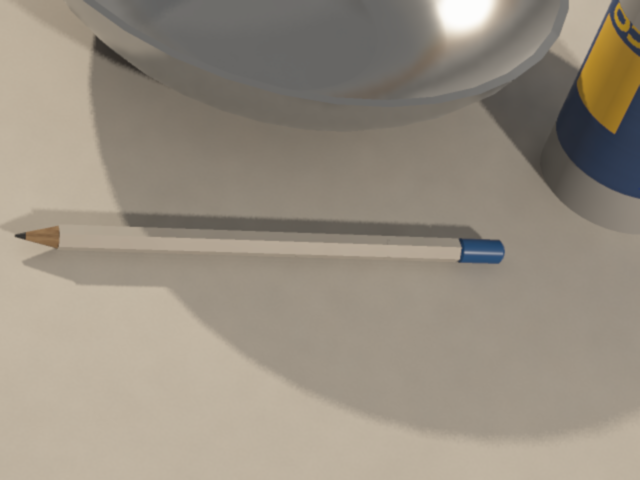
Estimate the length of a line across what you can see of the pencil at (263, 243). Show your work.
True size ≈ 14.4 cm
Endpoints: (14, 235), (504, 252)
Size in pixels = √((504 − 14)² + (252 − 235)²) = 490 px
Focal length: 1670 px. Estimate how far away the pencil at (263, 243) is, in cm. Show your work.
Distance = focal length × true size / size in pixels = 1670 × 14.4 / 490 = 49.1 cm
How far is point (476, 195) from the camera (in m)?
0.522
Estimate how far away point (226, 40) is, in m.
0.539
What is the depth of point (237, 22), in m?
0.547
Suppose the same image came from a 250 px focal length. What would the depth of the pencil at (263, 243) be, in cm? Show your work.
Distance = focal length × true size / size in pixels = 250 × 14.4 / 490 = 7.3 cm
